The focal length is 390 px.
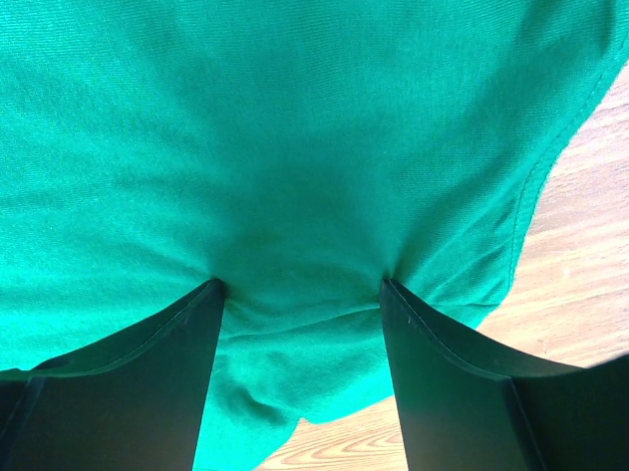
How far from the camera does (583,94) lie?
0.371 feet

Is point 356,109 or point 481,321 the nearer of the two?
point 356,109

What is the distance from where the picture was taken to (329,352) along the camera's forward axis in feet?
0.561

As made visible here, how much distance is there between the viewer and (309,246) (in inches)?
5.57

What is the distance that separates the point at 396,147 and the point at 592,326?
5.42 inches

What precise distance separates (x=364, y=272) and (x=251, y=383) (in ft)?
0.265

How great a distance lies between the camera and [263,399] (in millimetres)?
187

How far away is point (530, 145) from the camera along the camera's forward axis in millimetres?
121

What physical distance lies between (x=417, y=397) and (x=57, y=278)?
0.130 metres

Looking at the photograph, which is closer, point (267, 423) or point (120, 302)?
point (120, 302)

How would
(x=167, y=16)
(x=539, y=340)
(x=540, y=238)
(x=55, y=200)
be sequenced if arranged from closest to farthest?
(x=167, y=16) → (x=55, y=200) → (x=540, y=238) → (x=539, y=340)

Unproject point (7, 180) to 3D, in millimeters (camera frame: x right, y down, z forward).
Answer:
(-96, -17, 121)

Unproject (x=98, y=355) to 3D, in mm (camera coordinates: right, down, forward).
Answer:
(-44, 24, 79)

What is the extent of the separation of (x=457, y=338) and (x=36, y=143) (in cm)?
12.8

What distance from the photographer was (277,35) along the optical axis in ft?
0.332

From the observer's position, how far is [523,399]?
48 millimetres

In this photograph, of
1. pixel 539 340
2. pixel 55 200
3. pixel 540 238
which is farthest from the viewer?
pixel 539 340

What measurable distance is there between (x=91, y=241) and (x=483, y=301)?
0.494 ft

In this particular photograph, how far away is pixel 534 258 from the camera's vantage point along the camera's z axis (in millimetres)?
153

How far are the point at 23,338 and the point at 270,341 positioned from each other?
0.335ft

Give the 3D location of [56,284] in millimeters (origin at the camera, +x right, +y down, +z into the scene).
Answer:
(-96, 18, 144)

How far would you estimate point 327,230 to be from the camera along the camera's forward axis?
138 mm
